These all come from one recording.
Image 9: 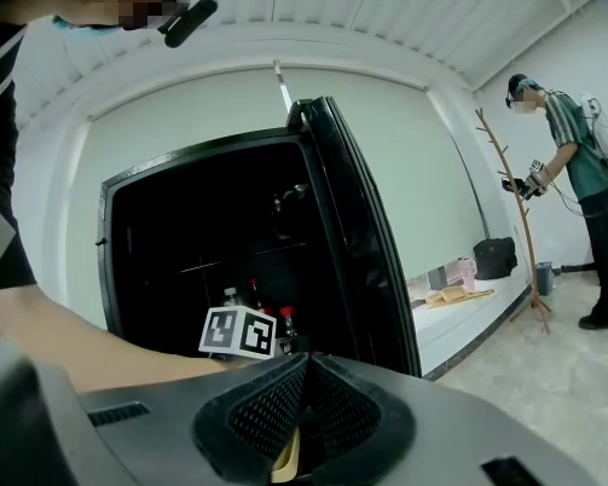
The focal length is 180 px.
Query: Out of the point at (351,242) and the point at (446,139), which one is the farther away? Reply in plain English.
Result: The point at (446,139), by depth.
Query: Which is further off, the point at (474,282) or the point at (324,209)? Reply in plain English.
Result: It would be the point at (474,282).
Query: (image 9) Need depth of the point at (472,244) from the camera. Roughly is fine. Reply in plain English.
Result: 1.27 m from the camera.
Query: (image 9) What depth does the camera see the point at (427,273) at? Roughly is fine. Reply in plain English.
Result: Its depth is about 1.13 m.
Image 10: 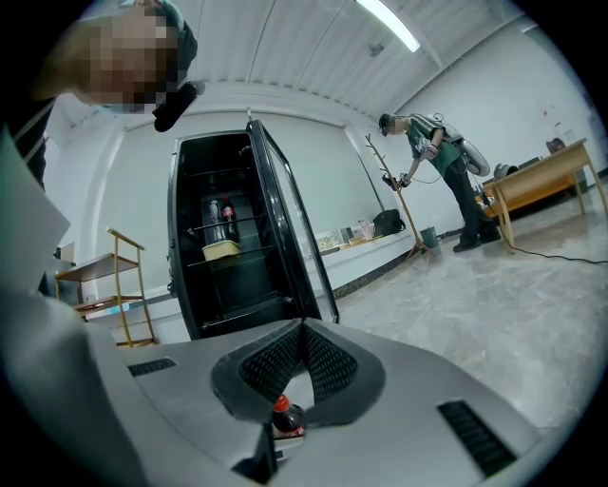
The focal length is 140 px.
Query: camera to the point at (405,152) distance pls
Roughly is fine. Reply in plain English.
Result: Maybe 2.20 m.
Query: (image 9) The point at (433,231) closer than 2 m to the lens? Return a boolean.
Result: True
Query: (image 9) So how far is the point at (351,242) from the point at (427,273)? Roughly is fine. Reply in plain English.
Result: roughly 1.26 m
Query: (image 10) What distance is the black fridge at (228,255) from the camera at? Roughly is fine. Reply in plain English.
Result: 0.43 m from the camera.
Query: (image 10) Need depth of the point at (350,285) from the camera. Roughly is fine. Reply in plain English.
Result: Depth: 1.18 m.
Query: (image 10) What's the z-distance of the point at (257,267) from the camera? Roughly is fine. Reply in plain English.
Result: Close to 0.72 m.
